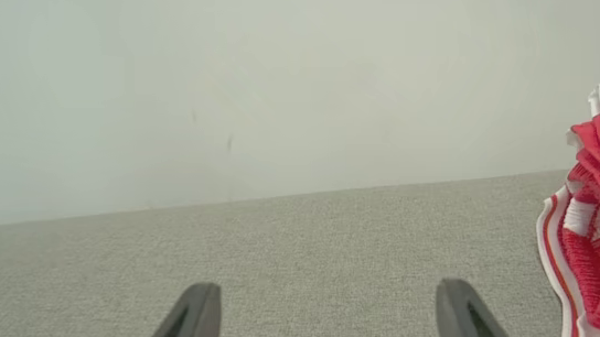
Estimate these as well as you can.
Q: The spot at pixel (420,199) and the spot at pixel (313,189): which one is nearer to the camera?
A: The spot at pixel (420,199)
Q: For this image, determine the depth of the spot at pixel (6,142).
A: 68.7 cm
Q: What distance separates the spot at pixel (586,66) from the camera?
A: 56.6 cm
Q: Which is further off, the spot at pixel (540,178) or the spot at pixel (440,173)?
A: The spot at pixel (440,173)
Q: Camera distance of the spot at pixel (272,7)?
A: 59.4 cm
Q: Taking depth into account, what's the distance between the spot at pixel (540,178) and the spot at pixel (313,189)?
A: 28.4 cm
